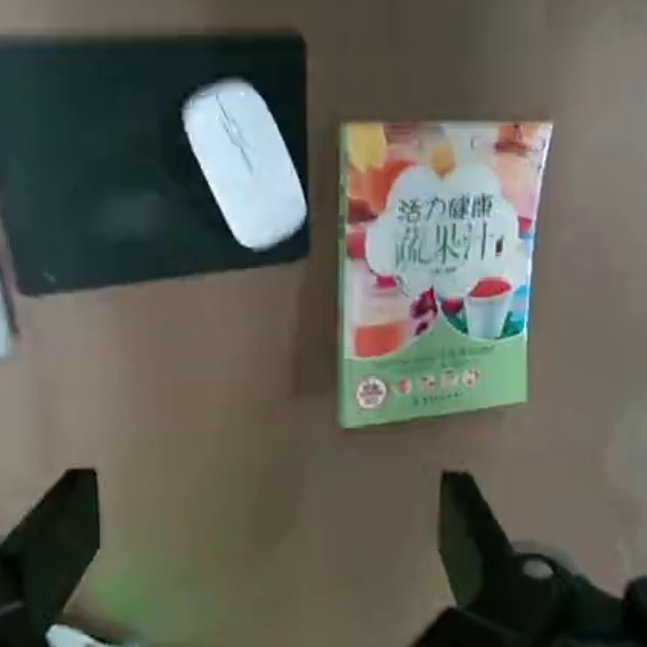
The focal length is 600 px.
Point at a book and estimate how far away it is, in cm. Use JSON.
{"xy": [440, 198], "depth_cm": 46.2}
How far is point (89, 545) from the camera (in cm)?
13.6
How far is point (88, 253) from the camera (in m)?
0.402
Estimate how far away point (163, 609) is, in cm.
54.3
